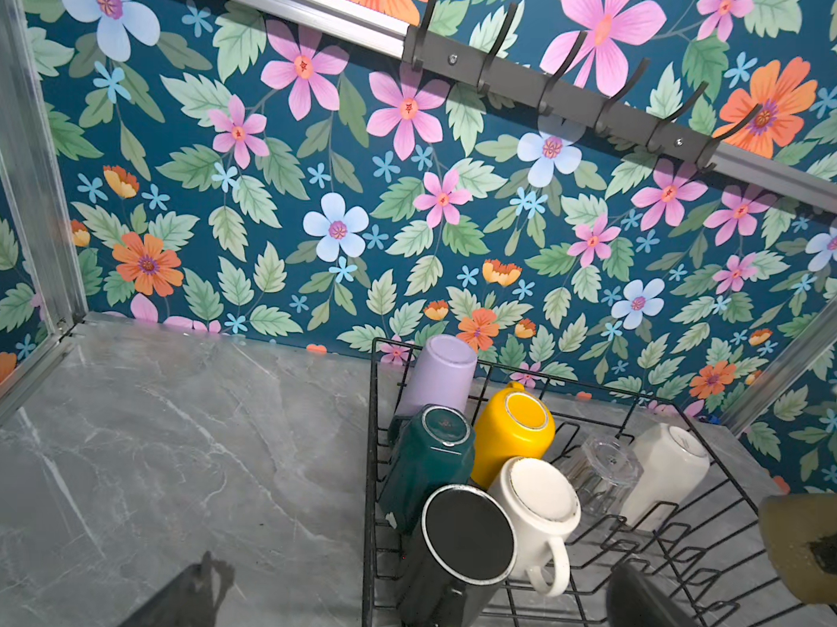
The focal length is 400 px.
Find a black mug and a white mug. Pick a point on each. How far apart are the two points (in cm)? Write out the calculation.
Black mug: at (456, 567), depth ~ 28.8 cm
White mug: at (532, 490), depth ~ 38.0 cm
Difference across the image ~ 8.6 cm
Depth difference = 38.0 - 28.8 = 9.2 cm
Total distance = sqrt(difference across the image**2 + depth difference**2) = sqrt(8.6**2 + 9.2**2) = 12.6 cm
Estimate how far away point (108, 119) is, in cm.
45.6
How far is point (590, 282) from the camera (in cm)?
63.3
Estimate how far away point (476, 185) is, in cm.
53.5
